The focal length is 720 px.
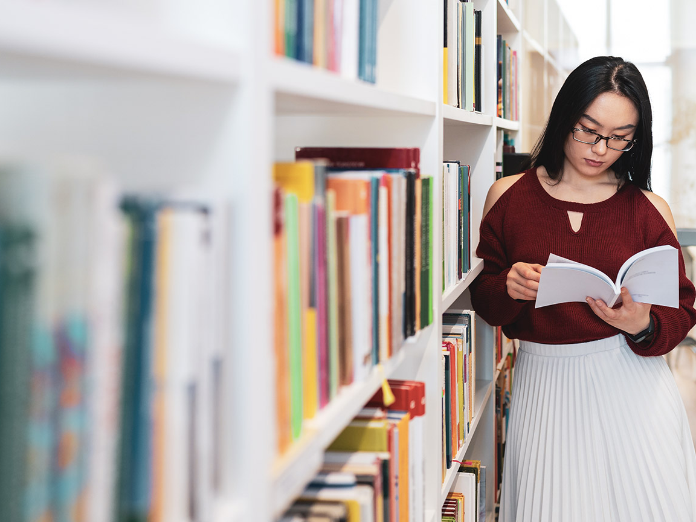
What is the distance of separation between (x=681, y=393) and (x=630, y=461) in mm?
1633

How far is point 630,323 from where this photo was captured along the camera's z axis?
168 cm

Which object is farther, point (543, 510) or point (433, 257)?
point (543, 510)

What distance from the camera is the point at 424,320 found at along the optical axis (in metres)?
1.18

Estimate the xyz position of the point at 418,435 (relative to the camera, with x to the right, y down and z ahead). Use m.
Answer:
(0.11, 0.28, 1.13)

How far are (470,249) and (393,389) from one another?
76 cm

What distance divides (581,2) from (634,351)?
68.6 inches

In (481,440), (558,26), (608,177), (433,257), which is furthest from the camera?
(558,26)

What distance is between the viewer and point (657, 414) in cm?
177

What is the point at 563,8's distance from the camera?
2952 mm

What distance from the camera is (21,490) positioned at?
43 centimetres

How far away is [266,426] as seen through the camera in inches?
23.5

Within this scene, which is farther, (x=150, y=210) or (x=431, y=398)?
(x=431, y=398)

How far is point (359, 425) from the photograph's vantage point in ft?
3.31

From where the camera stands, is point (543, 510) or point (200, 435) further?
point (543, 510)

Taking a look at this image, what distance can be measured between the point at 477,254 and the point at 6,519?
5.43 ft

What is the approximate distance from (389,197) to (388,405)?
1.12ft

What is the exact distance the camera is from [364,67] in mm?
1004

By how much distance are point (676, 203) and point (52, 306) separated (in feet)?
9.38

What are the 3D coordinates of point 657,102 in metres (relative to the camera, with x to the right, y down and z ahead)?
(1.25, -0.64, 2.86)

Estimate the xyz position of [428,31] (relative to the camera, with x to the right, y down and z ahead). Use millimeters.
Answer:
(144, -409, 1273)

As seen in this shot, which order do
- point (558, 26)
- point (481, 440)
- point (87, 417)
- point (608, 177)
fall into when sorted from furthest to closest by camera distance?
point (558, 26) > point (481, 440) > point (608, 177) > point (87, 417)

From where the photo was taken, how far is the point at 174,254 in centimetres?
52
